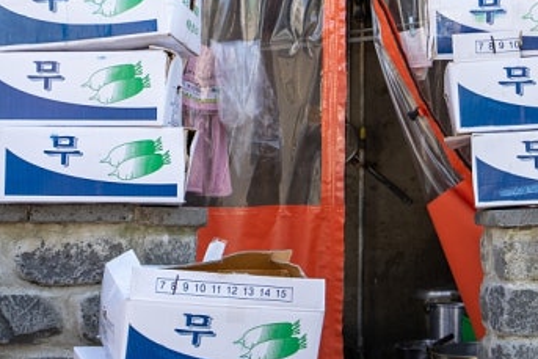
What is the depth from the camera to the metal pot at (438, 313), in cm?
724.6
